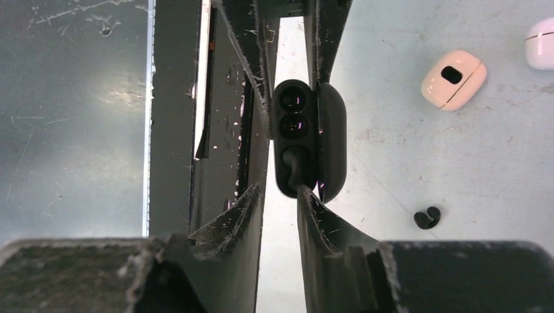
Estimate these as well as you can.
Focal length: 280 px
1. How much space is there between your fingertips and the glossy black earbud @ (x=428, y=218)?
8.4 inches
